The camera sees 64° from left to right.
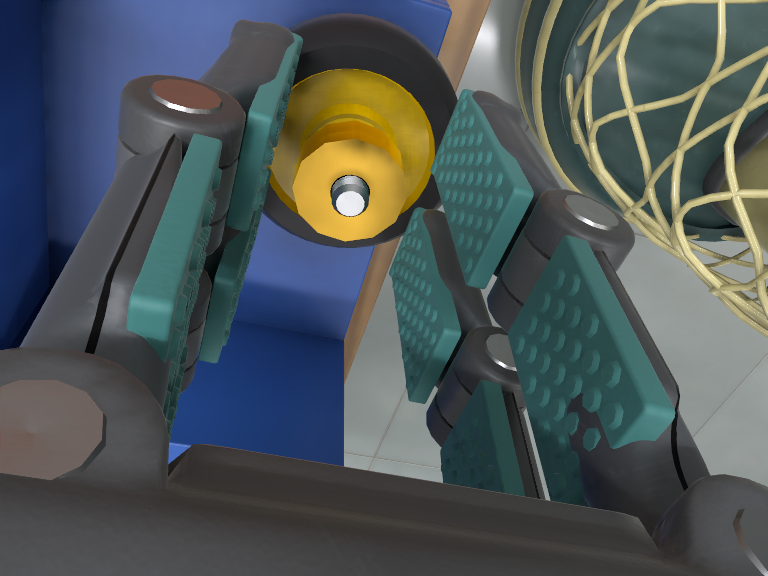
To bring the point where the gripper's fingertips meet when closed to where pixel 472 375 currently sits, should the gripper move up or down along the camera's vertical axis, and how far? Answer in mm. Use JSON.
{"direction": "down", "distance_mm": 32}

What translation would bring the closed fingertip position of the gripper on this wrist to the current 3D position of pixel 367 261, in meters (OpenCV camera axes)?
(0.001, 0.009, 0.068)

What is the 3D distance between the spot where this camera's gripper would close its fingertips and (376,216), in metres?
0.012

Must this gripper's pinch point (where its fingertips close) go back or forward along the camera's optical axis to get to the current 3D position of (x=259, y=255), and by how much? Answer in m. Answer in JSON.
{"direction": "forward", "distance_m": 0.065}

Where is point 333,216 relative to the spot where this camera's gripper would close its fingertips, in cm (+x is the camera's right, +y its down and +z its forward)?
(-0.5, 0.1, 1.0)

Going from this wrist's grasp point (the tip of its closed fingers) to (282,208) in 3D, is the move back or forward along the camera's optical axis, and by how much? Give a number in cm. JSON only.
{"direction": "forward", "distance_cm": 3.0}

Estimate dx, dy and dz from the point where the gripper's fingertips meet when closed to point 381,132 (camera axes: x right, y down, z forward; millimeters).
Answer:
(6, -17, 8)

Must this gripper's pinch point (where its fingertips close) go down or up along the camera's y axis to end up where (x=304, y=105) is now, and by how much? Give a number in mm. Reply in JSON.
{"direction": "up", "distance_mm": 26}

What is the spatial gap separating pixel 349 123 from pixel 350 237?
25mm

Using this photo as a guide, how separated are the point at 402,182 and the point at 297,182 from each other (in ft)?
0.074

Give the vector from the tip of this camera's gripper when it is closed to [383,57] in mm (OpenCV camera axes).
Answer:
(7, -34, 9)

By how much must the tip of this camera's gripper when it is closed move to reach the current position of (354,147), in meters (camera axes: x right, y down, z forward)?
(0.001, -0.012, 0.001)

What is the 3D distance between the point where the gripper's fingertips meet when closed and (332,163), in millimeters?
11

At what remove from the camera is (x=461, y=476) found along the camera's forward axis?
102mm

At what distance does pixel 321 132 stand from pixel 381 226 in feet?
0.080

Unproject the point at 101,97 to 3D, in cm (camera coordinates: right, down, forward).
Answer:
(-7.4, -5.0, 16.2)

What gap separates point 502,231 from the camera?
10.0cm

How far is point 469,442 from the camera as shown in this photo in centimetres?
10.1

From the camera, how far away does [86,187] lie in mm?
176

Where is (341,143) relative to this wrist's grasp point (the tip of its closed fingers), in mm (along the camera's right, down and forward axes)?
(-2, -13, 0)
